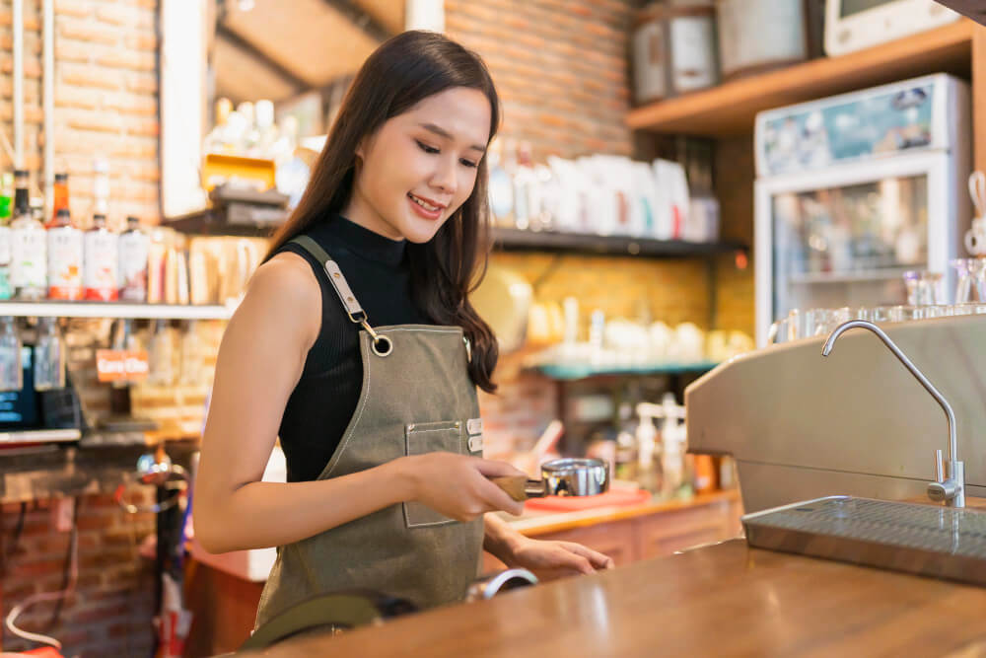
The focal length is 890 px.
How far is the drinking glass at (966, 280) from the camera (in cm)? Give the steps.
Edges: (968, 257), (968, 302)
True size ≈ 8.9 cm
Apparent size = 302 − 257 = 45 px
Depth = focal length × true size ÷ apparent size = 890 × 8.9 ÷ 45 = 176.0 cm
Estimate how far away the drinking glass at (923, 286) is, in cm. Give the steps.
Edges: (904, 283), (943, 283)
True size ≈ 8.1 cm
Apparent size = 943 − 904 = 39 px
Depth = focal length × true size ÷ apparent size = 890 × 8.1 ÷ 39 = 184.8 cm
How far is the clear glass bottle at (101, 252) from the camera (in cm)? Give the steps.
Edges: (101, 214), (101, 301)
True size ≈ 25.7 cm
Apparent size = 301 − 214 = 87 px
Depth = focal length × true size ÷ apparent size = 890 × 25.7 ÷ 87 = 262.9 cm
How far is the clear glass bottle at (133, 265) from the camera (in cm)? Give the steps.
Edges: (133, 216), (133, 302)
True size ≈ 26.1 cm
Apparent size = 302 − 216 = 86 px
Depth = focal length × true size ÷ apparent size = 890 × 26.1 ÷ 86 = 270.1 cm
